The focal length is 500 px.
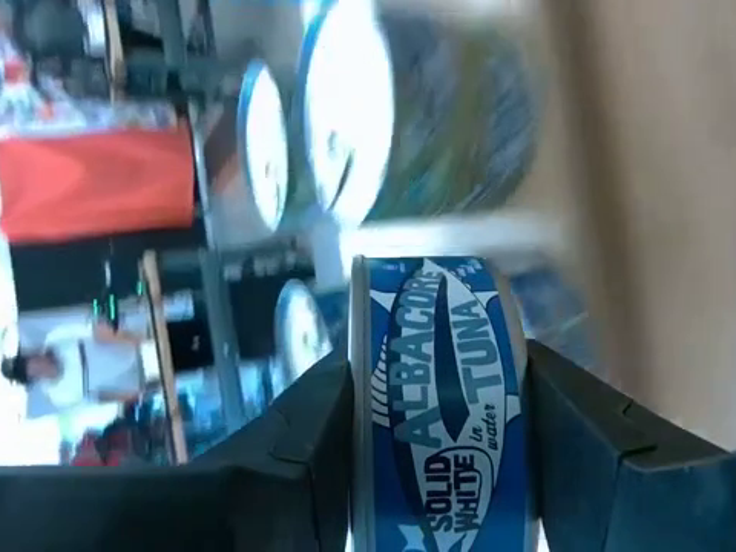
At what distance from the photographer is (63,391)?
108.08 inches

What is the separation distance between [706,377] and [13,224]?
11.636 ft

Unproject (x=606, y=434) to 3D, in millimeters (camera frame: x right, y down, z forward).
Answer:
(31, 21, 64)

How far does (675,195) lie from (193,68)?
356.6 cm

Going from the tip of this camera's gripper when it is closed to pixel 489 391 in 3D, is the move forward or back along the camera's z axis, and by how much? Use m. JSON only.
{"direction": "back", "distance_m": 0.026}

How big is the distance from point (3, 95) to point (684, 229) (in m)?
4.046

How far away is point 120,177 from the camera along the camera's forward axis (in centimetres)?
326.1

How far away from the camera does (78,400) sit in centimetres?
276.5

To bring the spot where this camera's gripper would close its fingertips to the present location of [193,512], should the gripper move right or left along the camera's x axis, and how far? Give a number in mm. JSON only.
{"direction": "left", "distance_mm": 28}

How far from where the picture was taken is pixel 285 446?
0.062 metres

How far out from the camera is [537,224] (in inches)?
7.31

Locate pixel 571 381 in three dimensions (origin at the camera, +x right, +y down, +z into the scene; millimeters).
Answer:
(34, 18, 82)

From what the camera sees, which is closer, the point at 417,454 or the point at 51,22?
the point at 417,454

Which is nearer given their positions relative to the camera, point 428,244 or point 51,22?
point 428,244

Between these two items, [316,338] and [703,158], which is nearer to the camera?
[703,158]

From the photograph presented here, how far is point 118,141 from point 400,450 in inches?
147.80

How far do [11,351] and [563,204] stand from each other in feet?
10.739

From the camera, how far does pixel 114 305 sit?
2908mm

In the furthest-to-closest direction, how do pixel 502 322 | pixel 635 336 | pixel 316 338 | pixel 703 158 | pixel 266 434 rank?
pixel 316 338
pixel 635 336
pixel 703 158
pixel 502 322
pixel 266 434

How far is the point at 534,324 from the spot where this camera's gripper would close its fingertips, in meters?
0.062

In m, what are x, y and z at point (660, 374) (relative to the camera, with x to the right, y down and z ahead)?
(0.119, 0.040, 0.196)

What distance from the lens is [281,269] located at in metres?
2.869

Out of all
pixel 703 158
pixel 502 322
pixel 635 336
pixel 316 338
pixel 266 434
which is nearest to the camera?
pixel 266 434

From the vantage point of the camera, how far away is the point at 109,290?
9.579 feet

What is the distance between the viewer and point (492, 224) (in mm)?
207

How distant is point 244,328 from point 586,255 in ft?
8.780

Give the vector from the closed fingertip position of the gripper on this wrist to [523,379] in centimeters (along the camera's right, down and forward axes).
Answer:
(1.2, -0.2, -2.2)
